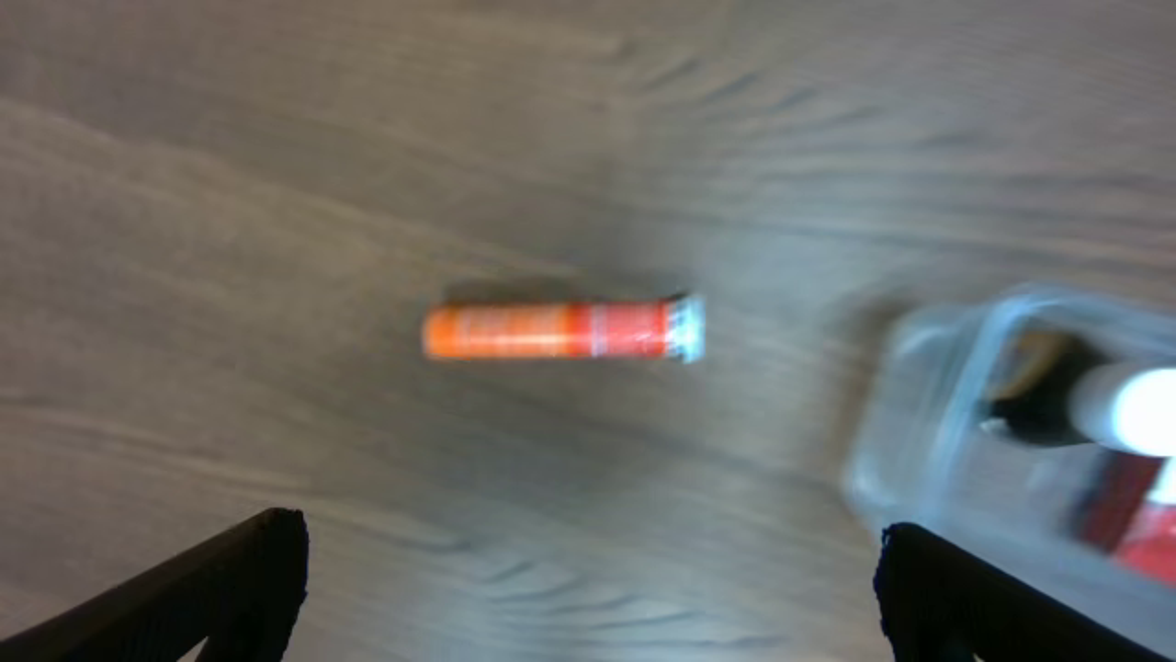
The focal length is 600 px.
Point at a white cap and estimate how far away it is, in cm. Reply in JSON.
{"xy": [1125, 394], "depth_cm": 19.4}
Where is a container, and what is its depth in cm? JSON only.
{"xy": [941, 475], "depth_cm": 31.1}
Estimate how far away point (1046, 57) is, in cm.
29.1
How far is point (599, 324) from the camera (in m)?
0.295
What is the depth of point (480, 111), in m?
0.319
